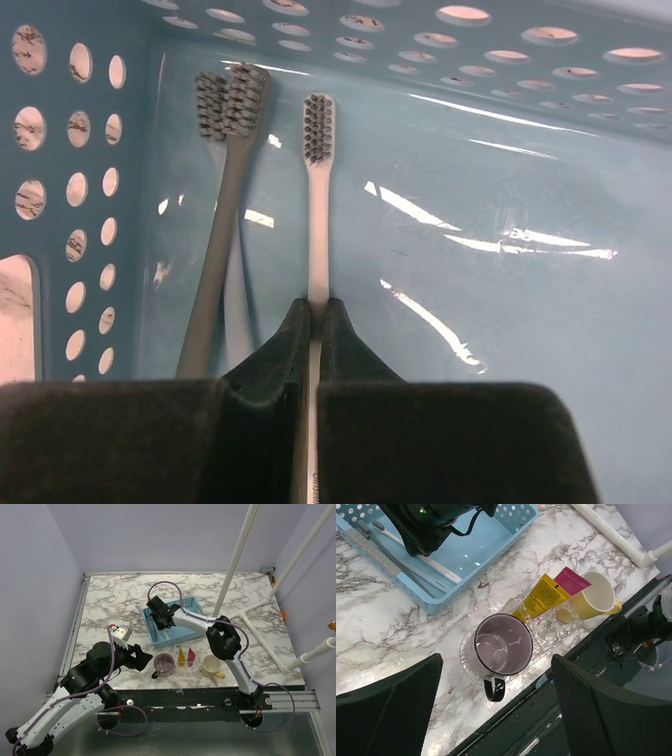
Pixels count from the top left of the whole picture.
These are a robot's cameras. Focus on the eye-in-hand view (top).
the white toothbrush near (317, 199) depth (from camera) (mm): 136
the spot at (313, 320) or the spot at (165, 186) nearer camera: spot at (313, 320)
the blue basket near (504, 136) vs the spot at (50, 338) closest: spot at (50, 338)
